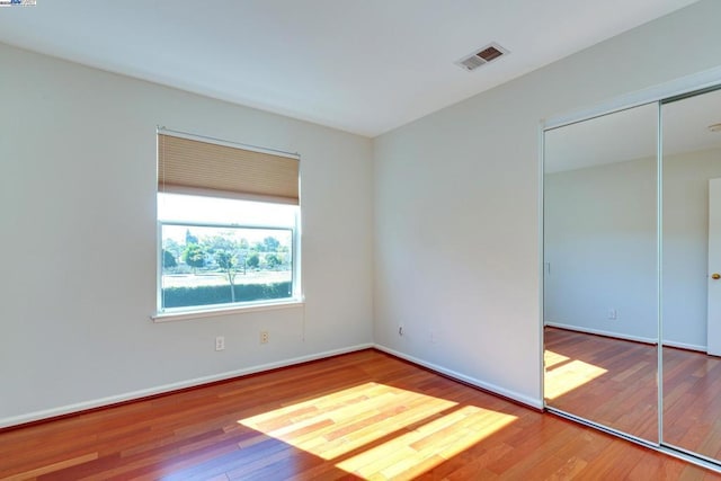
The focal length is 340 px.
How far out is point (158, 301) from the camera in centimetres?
299

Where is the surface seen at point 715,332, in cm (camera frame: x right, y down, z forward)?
(224, 58, 216)

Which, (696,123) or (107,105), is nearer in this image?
(696,123)

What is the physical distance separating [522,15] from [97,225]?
3.38 metres

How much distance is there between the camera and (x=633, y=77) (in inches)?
87.0

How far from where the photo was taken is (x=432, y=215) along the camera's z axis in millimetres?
3613

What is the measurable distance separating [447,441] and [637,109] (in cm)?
255

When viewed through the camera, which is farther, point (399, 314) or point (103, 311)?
point (399, 314)

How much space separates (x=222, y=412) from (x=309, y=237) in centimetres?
188

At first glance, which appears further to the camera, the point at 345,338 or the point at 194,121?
the point at 345,338

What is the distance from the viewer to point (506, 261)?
2.93m

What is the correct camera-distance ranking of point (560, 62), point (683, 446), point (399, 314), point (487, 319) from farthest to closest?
point (399, 314)
point (487, 319)
point (560, 62)
point (683, 446)

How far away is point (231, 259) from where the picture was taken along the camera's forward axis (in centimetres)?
340

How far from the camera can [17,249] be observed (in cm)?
246

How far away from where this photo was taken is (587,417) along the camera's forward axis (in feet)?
8.13

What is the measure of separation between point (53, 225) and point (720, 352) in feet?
15.3

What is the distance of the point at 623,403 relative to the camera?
7.99 ft

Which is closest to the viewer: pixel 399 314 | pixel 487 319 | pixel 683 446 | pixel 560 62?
pixel 683 446

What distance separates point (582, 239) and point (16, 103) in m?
4.33

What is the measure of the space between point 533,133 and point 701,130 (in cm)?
97

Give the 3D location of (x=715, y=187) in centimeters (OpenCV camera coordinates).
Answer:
(217, -32, 209)

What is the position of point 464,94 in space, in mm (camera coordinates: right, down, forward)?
(959, -1348, 3154)

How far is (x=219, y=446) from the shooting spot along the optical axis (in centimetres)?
222
